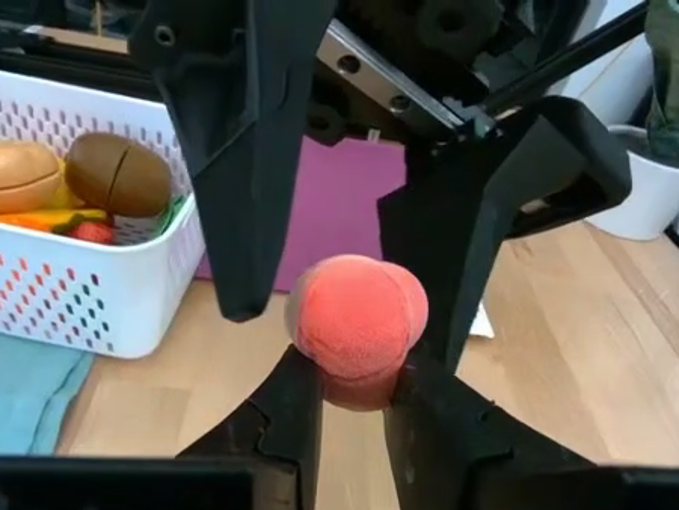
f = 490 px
The pink-red round toy peach is at a depth of 0.09 m.
